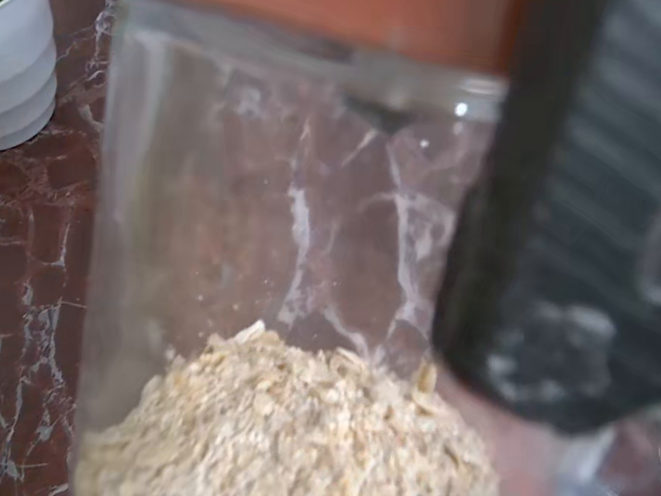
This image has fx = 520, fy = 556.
**Question:** I'd like the distance from the camera to the point at (x=10, y=487).
**Answer:** 10.3in

**Question:** Say the depth of the point at (x=85, y=235).
**Answer:** 13.5in

**Question:** From the camera, how far is the point at (x=29, y=251)?
**Answer:** 13.0in

**Question:** What's the range from the camera to the point at (x=402, y=200)?
**Answer:** 2.1in

**Question:** Can you tell how far the point at (x=76, y=115) is from the camera?
**Answer:** 15.5in

**Question:** For this image, determine the depth of the point at (x=228, y=332).
**Answer:** 2.5in

